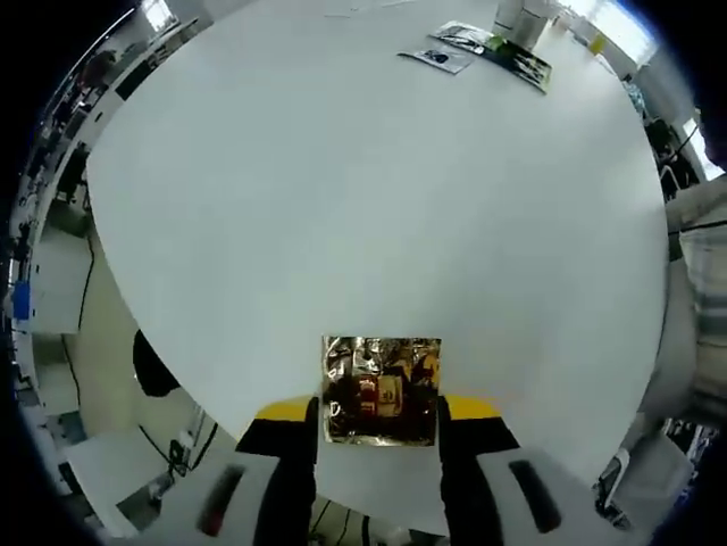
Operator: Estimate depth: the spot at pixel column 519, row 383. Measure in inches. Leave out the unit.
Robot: 4.9
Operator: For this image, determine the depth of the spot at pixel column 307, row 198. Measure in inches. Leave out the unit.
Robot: 5.4
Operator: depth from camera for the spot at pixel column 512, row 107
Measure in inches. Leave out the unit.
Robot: 5.8
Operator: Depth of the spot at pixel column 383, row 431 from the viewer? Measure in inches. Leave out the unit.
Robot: 4.6
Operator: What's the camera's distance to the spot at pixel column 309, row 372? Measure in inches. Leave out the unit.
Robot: 5.0
